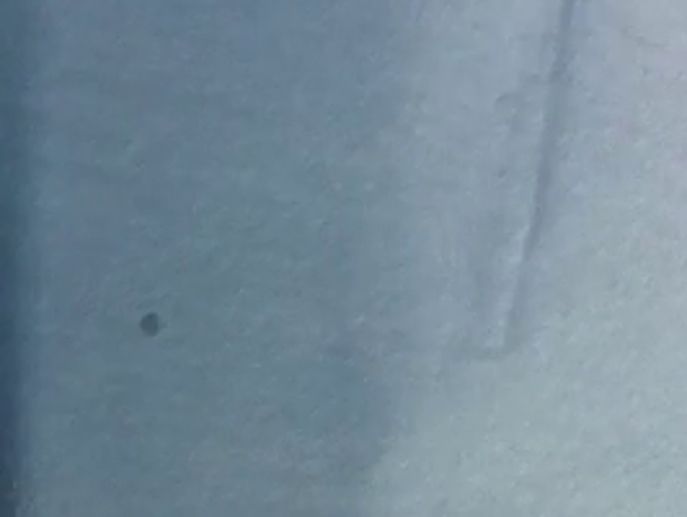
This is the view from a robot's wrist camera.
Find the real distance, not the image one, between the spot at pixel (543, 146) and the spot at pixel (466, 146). Around 0.5 in, point to point.
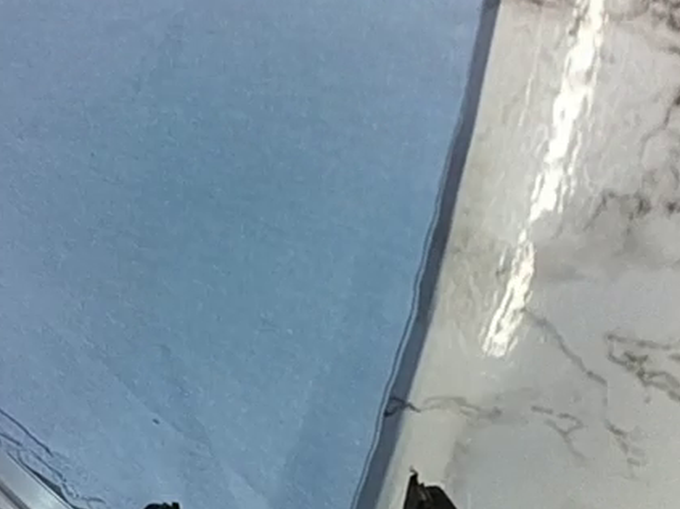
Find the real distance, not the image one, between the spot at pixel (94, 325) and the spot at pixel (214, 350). Around 2.1 in, point to point.
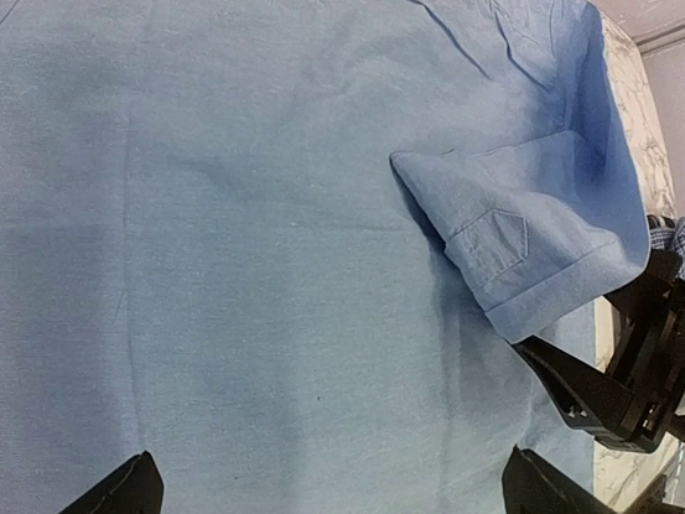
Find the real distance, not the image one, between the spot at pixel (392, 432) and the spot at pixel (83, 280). Around 6.8 in, point to point.
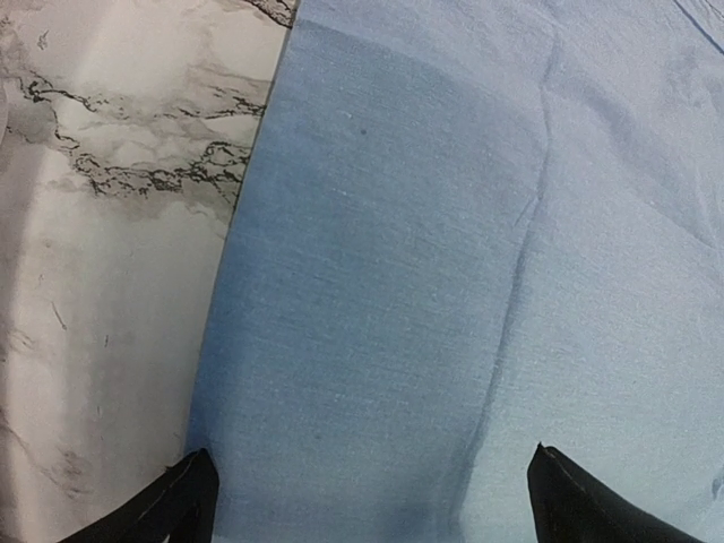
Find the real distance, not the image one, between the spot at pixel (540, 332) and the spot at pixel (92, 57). Around 7.0 in, point to point.
